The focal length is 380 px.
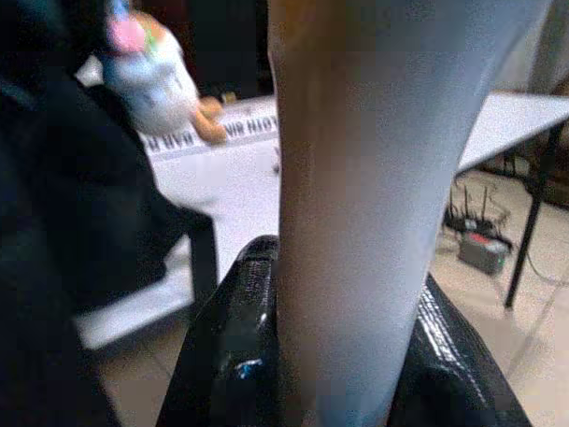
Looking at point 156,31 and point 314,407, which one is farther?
point 156,31

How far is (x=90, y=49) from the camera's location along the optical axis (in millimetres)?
241

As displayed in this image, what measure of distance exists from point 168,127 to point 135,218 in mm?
76

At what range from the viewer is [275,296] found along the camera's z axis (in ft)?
0.214

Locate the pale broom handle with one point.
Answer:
[362,206]

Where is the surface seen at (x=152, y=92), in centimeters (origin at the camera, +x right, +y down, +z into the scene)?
(-9.6, -8.8, 27.8)

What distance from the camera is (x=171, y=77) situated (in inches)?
11.23

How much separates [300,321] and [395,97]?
3.6 centimetres

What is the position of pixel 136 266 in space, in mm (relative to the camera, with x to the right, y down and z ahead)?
(-112, 40, 292)

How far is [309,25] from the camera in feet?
0.178

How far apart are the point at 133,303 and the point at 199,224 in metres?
0.080

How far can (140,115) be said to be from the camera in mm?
285

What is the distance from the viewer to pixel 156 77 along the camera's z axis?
0.272 m

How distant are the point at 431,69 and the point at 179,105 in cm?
27.2

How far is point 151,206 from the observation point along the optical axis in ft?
0.975

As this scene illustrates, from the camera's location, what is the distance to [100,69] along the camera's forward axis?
260 mm

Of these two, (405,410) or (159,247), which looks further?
(159,247)
